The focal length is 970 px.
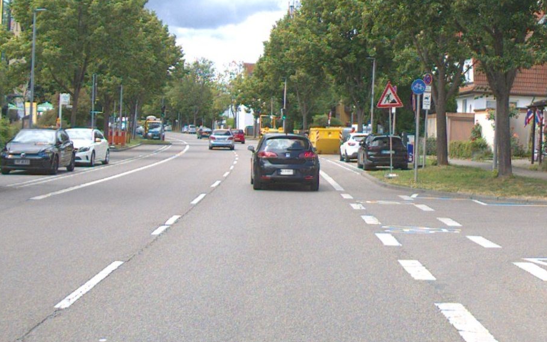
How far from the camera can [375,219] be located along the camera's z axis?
56.6 feet

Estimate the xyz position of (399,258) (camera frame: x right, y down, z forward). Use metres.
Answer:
(1.54, 1.03, 11.86)

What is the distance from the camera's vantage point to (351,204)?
67.1 feet

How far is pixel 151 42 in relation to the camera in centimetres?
6247

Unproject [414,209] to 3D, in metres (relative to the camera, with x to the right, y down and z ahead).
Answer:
(2.88, 0.74, 19.63)

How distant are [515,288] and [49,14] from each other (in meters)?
40.3

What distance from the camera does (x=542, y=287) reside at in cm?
983

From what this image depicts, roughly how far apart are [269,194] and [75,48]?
2670cm

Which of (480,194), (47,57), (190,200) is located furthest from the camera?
(47,57)

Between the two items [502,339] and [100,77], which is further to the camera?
[100,77]

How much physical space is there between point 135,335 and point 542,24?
2002 centimetres

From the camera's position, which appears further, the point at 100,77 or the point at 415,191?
the point at 100,77

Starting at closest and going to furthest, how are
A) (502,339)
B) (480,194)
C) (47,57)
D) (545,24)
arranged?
1. (502,339)
2. (480,194)
3. (545,24)
4. (47,57)

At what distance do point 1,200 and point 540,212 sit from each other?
1124cm

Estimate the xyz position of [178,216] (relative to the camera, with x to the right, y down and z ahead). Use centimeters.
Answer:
(-168, 77, 1728)

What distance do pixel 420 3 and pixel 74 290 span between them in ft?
59.5

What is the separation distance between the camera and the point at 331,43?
63794mm

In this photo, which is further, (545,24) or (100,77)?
(100,77)

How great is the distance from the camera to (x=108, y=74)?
61.6 metres

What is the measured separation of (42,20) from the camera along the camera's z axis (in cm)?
4756

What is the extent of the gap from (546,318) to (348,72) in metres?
58.7

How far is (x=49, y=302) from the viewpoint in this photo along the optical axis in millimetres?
8734

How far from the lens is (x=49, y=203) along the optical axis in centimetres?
2004
